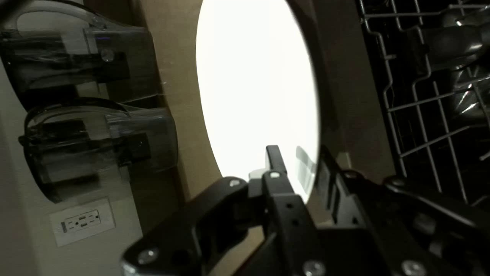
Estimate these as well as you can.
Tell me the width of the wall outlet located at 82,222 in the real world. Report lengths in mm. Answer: About 79mm across.
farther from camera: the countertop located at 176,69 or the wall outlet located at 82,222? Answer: The wall outlet is further away.
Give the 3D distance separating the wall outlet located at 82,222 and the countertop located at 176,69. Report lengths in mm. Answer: Straight line: 446mm.
